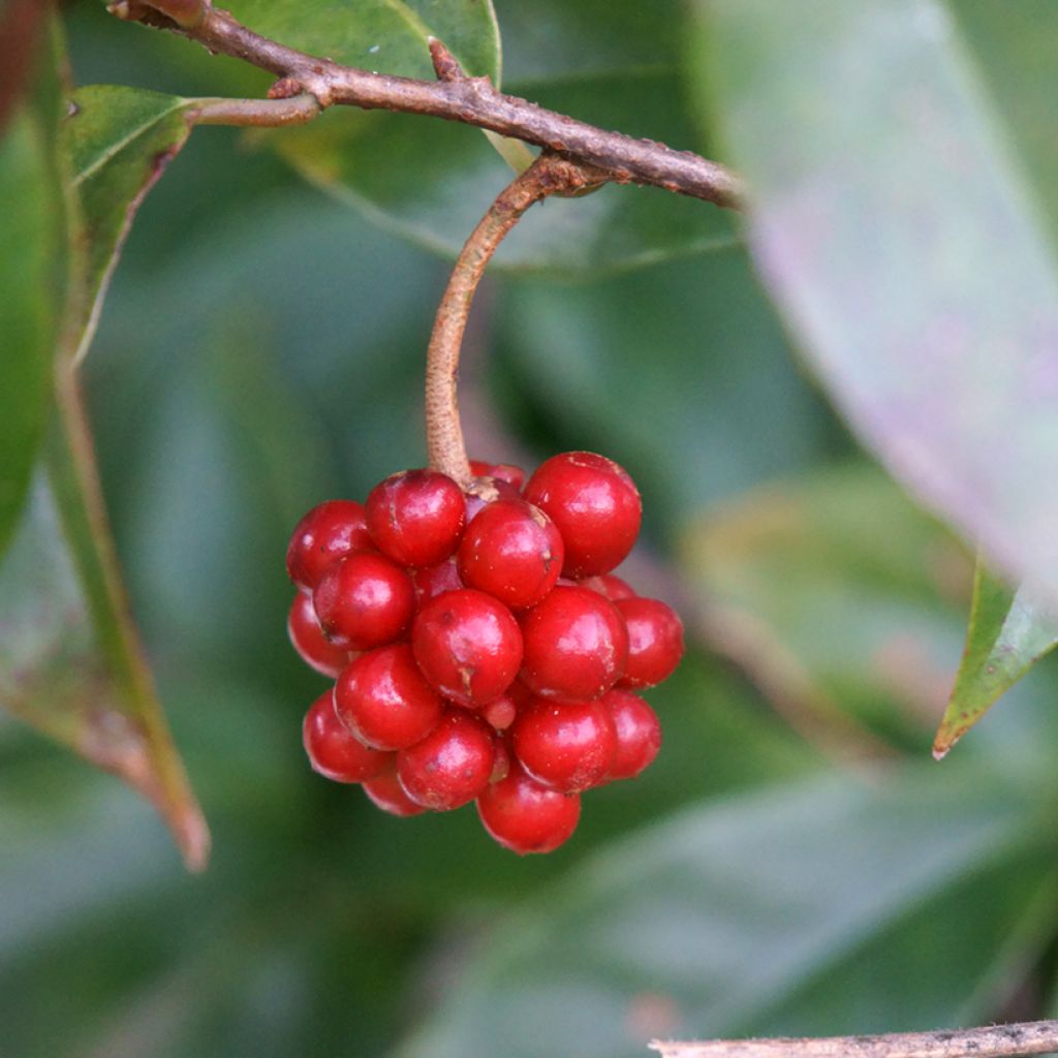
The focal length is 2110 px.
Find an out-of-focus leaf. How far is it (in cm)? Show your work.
Position in the image: (472, 175)
Endpoints: (262, 136), (729, 216)
Size in pixels = sqrt((729 - 262)**2 + (216 - 136)**2) = 474 px
True size ~ 4.0 cm
Depth = focal length * true size / size in pixels = 2110 * 4.0 / 474 = 17.8 cm
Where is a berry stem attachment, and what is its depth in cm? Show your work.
Position in the image: (465, 290)
Endpoints: (430, 465), (547, 150)
Size in pixels = sqrt((547 - 430)**2 + (465 - 150)**2) = 336 px
True size ~ 2.3 cm
Depth = focal length * true size / size in pixels = 2110 * 2.3 / 336 = 14.4 cm
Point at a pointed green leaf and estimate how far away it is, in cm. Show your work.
Position in the image: (113, 180)
Endpoints: (74, 358), (133, 89)
Size in pixels = sqrt((133 - 74)**2 + (358 - 89)**2) = 275 px
True size ~ 1.9 cm
Depth = focal length * true size / size in pixels = 2110 * 1.9 / 275 = 14.6 cm
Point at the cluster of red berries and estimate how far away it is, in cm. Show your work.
Position in the image: (480, 643)
Endpoints: (312, 509), (643, 769)
Size in pixels = sqrt((643 - 312)**2 + (769 - 509)**2) = 421 px
True size ~ 2.9 cm
Depth = focal length * true size / size in pixels = 2110 * 2.9 / 421 = 14.5 cm
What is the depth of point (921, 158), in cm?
12.0
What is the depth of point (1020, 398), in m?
0.115
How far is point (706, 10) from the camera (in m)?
0.122
